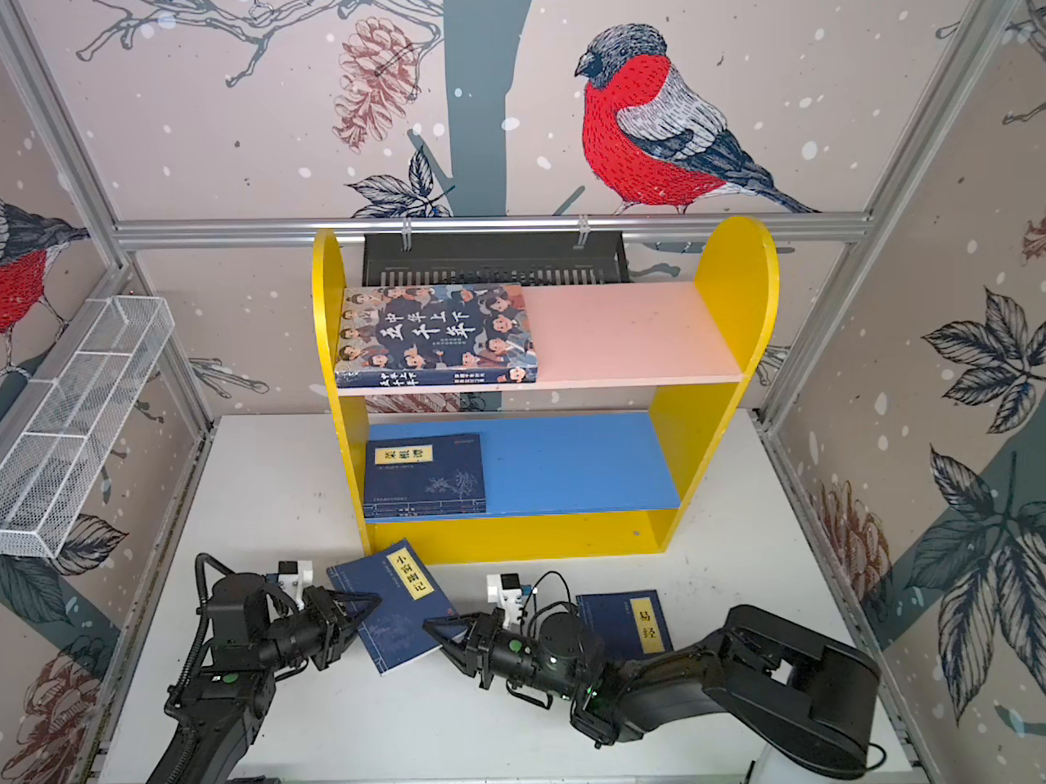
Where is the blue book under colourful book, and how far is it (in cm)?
(415, 476), 92.8 cm
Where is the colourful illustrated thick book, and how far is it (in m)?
(393, 335), 0.723 m
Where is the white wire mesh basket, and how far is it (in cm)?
(24, 506), 70.6 cm
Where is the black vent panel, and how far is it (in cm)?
(430, 259), 95.5 cm
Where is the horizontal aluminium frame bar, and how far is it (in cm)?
(787, 224), 93.7 cm
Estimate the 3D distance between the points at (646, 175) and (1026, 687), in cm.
82.9
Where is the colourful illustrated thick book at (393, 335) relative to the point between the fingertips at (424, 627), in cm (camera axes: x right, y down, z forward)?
-3.5, -37.0, -5.8
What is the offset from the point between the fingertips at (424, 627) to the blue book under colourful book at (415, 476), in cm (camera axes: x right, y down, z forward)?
-2.2, -19.6, 14.8
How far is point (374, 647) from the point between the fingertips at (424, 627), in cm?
7.0
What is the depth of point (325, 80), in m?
0.81
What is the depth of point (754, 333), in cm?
67.6
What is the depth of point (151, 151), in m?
0.88
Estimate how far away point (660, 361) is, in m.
0.72
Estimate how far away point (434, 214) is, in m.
0.96
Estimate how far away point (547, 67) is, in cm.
81.1
